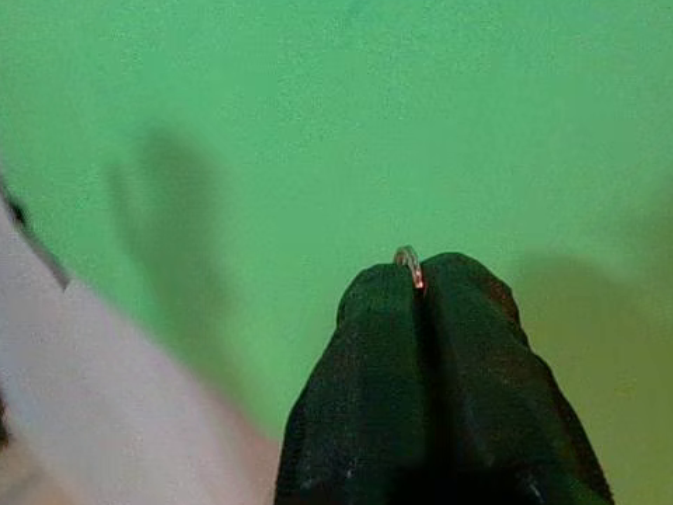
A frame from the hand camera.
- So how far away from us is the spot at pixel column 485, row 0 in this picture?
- About 12.0 centimetres from the camera.
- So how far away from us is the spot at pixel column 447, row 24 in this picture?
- About 12.9 centimetres from the camera.
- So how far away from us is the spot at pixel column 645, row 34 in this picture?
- About 10.2 centimetres from the camera.
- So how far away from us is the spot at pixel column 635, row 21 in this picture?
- About 10.2 centimetres from the camera.
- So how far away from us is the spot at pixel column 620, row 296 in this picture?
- About 12.7 centimetres from the camera.
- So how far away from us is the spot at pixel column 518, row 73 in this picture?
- About 12.3 centimetres from the camera.
